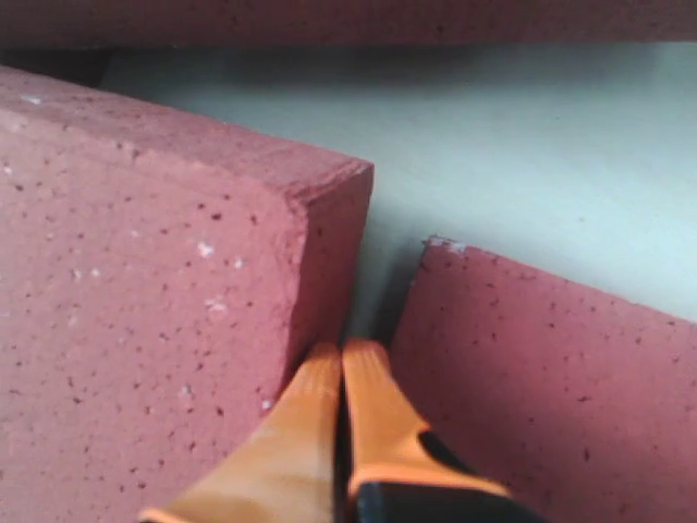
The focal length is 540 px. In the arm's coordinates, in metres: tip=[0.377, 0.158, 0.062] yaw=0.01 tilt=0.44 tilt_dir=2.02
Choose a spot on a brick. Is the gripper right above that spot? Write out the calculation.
Brick: pixel (558, 384)
Spot straight below the gripper: (382, 333)
Error right in the picture ≈ 0.052 m
Error up in the picture ≈ -0.004 m
Picture right, in the arm's axes = (cos(yaw), sin(yaw)) = (cos(0.01), sin(0.01)) = (1.000, 0.010)
Picture up, in the arm's axes = (-sin(yaw), cos(yaw)) = (-0.010, 1.000)
Move = error right × picture right + error up × picture up = 0.052 × (1.000, 0.010) + (-0.004) × (-0.010, 1.000) = (0.052, -0.003) m
Target = tip + move = (0.377, 0.158) + (0.052, -0.003) = (0.429, 0.155) m
Length of the move = √(0.052² + (-0.003)²) = 0.052 m
Lined up (within 0.02 m)? 0.052 ≥ 0.02, so no
